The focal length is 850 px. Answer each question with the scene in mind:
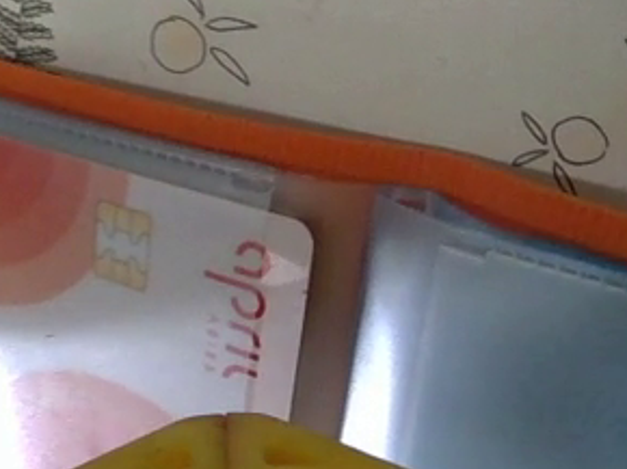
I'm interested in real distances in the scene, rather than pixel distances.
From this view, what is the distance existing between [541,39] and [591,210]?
0.020 m

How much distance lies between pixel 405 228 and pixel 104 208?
0.041m

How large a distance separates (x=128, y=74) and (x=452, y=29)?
0.046 meters

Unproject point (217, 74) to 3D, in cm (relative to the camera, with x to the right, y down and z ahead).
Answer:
(-1.3, -2.1, 11.1)

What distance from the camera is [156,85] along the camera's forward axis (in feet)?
0.379

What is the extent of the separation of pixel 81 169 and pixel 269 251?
0.096 feet

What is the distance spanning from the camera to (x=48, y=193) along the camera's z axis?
11.7 centimetres

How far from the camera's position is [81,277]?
0.118 metres

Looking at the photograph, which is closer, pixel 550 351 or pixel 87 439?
pixel 550 351

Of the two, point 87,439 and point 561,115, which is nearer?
point 561,115

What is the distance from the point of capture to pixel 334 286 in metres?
0.105

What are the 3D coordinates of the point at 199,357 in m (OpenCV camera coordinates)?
(-0.015, 0.016, 0.113)

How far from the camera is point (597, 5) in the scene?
0.092m

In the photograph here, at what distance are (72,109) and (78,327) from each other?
0.104 feet

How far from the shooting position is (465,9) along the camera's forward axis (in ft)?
0.319

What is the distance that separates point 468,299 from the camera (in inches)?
3.83

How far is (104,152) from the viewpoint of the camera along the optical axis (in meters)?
0.111

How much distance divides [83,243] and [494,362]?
0.184 feet

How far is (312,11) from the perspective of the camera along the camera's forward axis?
4.09 inches

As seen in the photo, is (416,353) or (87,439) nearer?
(416,353)

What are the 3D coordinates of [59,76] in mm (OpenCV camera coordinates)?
(-37, -23, 119)
